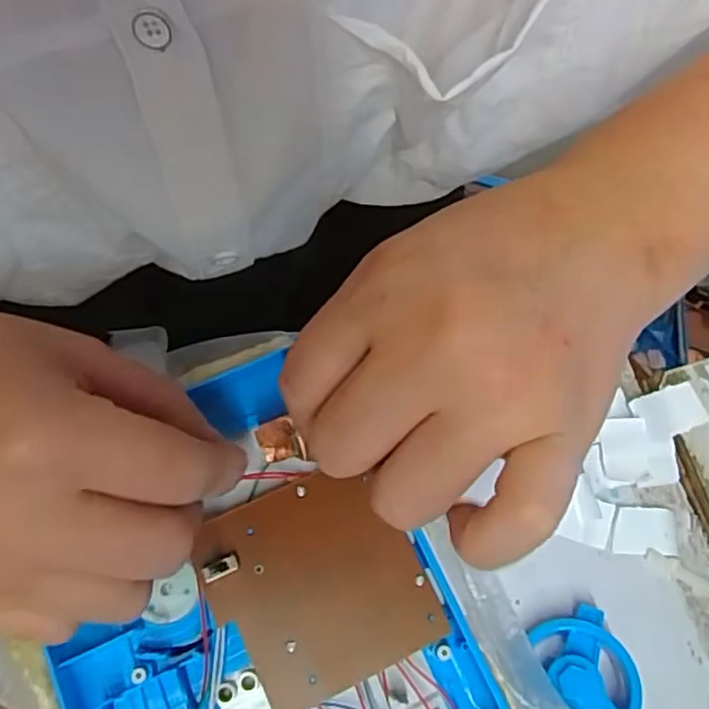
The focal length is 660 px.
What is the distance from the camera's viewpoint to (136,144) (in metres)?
0.215

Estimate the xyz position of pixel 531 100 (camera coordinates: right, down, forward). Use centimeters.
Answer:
(7.6, -10.8, 28.6)

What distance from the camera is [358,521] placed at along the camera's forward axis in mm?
243

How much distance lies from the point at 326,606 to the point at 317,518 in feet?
0.102

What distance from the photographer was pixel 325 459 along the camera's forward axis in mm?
182

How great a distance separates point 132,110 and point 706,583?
0.291 m

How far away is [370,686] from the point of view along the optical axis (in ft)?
0.746

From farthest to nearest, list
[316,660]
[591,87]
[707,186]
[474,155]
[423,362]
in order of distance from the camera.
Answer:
[474,155]
[591,87]
[316,660]
[707,186]
[423,362]

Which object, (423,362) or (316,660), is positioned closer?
(423,362)

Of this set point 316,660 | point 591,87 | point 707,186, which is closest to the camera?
point 707,186

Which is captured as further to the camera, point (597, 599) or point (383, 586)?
point (597, 599)

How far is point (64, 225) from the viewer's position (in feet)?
0.792

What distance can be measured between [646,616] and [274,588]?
161 mm

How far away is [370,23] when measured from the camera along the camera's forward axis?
0.199 m

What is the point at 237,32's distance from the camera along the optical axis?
20.4cm

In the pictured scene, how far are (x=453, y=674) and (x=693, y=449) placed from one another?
0.146m

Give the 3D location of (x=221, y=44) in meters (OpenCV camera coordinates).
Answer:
(-0.040, -0.094, 0.205)

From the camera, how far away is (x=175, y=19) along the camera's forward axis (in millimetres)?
195

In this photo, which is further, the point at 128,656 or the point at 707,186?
the point at 128,656

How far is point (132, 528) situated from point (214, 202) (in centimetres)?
11.6

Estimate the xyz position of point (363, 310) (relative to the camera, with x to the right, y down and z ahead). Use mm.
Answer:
(2, -12, 176)

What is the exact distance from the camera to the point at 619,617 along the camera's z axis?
0.899 ft

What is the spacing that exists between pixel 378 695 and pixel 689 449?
172mm
